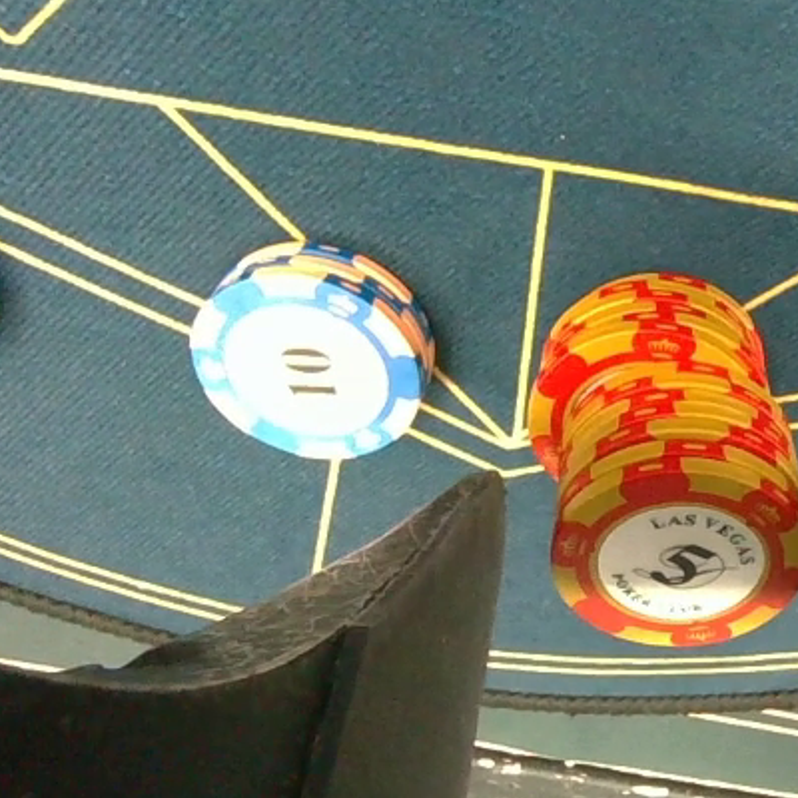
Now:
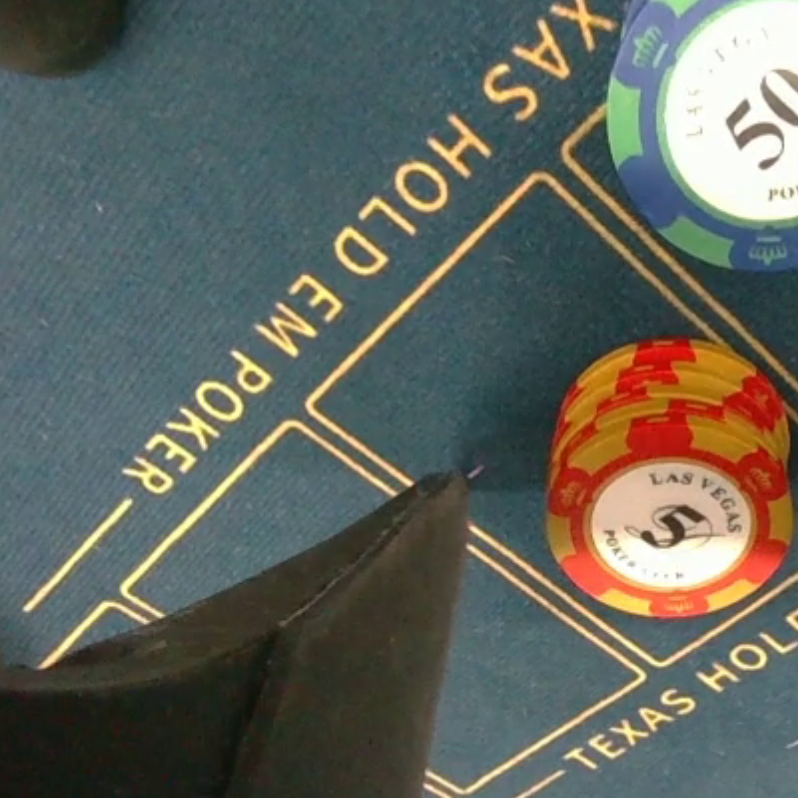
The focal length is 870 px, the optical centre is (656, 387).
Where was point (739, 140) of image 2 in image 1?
out of view
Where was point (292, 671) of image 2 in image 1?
on the gripper
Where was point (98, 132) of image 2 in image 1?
out of view
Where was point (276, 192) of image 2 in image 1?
out of view
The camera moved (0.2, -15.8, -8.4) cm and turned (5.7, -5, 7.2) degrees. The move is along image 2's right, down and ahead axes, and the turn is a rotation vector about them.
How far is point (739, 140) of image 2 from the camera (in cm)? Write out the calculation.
Same point in image 1: out of view, so can't triangulate
Depth by eye ≈ 10.2 cm
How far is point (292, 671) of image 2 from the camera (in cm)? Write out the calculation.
Same point in image 1: it moves with the camera, so can't triangulate
Depth by eye ≈ 7.7 cm
